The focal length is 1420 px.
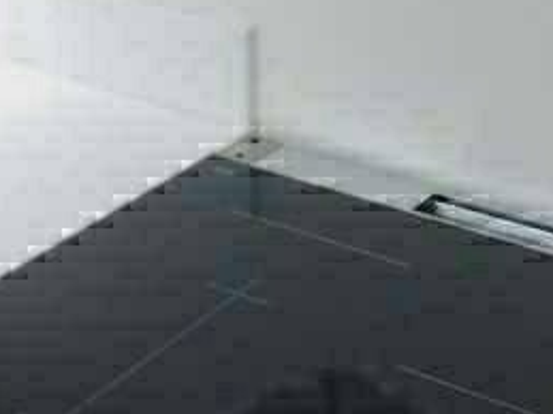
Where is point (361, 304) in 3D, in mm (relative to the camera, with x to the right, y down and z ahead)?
(57, 65, 942)

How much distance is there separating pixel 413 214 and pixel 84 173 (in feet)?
0.856

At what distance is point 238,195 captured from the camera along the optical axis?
3.552 ft

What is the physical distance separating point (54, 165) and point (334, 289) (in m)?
0.288

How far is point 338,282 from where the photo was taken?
38.00 inches

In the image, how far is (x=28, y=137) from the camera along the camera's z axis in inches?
46.58

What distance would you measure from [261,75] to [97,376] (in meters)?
0.367

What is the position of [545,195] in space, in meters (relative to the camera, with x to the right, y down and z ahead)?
(0.199, -0.009, 1.048)

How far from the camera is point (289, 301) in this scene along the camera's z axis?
94.3 cm

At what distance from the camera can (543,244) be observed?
40.08 inches

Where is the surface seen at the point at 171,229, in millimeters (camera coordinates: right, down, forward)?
(-75, 17, 1035)

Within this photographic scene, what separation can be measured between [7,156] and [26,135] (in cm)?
4.2

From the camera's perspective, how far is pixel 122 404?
2.764 feet

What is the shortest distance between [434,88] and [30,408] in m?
0.405

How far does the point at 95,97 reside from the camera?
1.253 meters

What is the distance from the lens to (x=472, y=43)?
1036 mm

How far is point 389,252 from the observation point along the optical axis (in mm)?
1004

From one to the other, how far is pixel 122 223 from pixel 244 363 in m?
0.210
